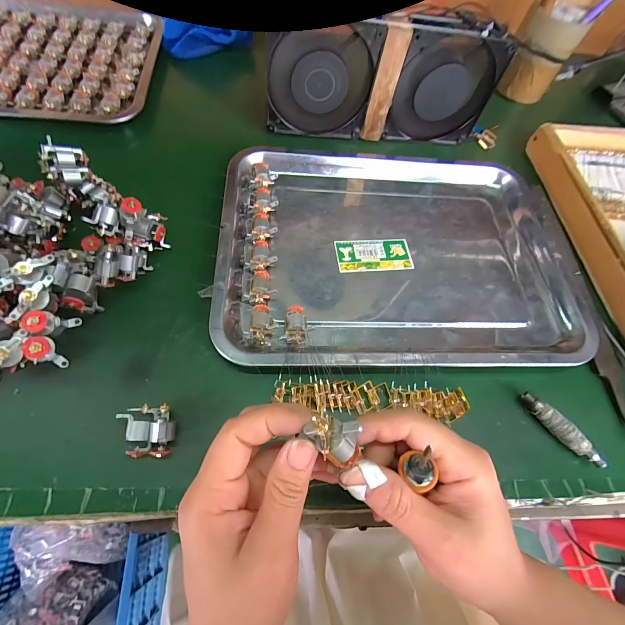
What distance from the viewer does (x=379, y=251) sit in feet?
1.160

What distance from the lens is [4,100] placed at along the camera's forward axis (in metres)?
0.380

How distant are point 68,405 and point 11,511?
7.0cm

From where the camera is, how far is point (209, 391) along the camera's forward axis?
0.272 m

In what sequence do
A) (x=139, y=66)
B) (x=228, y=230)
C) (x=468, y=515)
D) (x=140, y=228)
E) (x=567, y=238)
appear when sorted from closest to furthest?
1. (x=468, y=515)
2. (x=140, y=228)
3. (x=228, y=230)
4. (x=567, y=238)
5. (x=139, y=66)

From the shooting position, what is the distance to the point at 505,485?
26.0 cm

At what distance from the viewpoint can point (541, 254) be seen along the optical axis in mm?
356

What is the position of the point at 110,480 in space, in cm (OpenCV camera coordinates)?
(-14.2, 11.8, 23.4)

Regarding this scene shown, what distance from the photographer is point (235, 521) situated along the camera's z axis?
0.153 m

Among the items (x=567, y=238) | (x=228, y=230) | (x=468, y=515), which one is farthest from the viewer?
(x=567, y=238)

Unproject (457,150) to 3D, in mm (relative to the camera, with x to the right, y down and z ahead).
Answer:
(202, -227, 465)

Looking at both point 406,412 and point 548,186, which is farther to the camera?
point 548,186

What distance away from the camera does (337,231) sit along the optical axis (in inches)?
14.15

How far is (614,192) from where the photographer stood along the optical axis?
1.327 feet

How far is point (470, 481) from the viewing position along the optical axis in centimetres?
16.4

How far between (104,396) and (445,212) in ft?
1.274

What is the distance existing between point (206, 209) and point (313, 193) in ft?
0.401

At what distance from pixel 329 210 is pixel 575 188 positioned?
0.288m

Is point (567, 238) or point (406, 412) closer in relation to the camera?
point (406, 412)

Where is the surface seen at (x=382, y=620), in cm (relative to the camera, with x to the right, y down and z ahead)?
(6.6, 29.0, 31.3)

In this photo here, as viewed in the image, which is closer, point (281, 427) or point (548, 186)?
point (281, 427)

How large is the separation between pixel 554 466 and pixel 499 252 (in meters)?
0.215

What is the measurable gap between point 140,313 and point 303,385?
16.0cm
